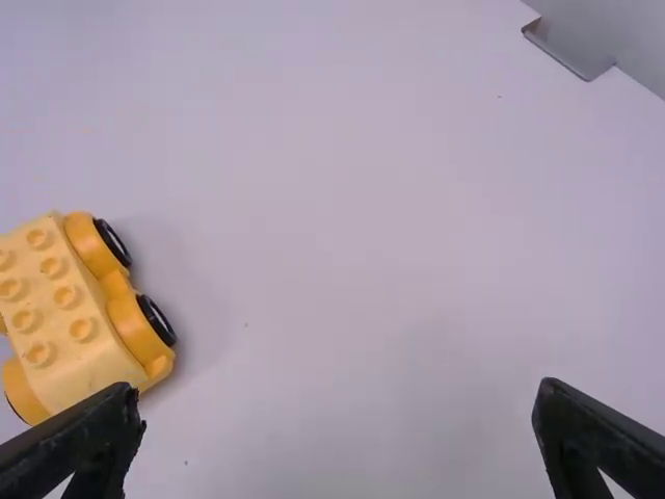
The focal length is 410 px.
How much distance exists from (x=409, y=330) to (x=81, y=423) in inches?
5.85

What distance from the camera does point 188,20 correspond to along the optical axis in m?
0.290

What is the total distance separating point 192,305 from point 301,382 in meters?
0.065

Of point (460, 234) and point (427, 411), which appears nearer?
point (427, 411)

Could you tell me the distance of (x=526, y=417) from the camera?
18.2 centimetres

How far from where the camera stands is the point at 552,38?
298 mm

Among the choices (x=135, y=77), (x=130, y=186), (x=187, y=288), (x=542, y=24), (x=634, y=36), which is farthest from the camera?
(x=542, y=24)

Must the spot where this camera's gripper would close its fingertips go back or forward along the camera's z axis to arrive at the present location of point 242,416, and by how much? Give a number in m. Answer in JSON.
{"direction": "forward", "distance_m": 0.084}

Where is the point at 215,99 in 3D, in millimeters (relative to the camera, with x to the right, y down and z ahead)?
(-75, -99, 258)

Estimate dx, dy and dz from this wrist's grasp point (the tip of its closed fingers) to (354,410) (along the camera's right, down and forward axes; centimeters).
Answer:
(0.9, 3.4, 8.6)

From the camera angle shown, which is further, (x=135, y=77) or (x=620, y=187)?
(x=135, y=77)

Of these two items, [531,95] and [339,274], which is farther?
[531,95]

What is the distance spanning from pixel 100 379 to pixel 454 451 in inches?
5.78

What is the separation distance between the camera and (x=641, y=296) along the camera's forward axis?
209 millimetres

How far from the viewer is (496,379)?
188mm

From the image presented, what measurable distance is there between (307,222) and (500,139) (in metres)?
0.133

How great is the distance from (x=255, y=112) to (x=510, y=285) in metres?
0.181

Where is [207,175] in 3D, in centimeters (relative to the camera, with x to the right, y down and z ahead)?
(-7.2, -4.5, 23.3)

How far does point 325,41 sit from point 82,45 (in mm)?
166

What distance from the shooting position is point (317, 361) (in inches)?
7.47

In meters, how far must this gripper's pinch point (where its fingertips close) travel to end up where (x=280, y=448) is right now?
0.095

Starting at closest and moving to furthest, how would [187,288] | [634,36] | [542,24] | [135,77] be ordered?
[187,288], [135,77], [634,36], [542,24]

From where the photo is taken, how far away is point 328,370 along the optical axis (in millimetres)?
188

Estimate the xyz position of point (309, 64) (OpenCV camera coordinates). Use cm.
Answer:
(-1.7, -12.8, 27.5)

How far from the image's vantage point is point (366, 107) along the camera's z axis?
26.0 centimetres

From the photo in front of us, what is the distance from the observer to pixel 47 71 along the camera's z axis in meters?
0.264

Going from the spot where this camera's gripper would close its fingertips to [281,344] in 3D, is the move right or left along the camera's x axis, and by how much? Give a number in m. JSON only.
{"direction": "left", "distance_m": 0.026}
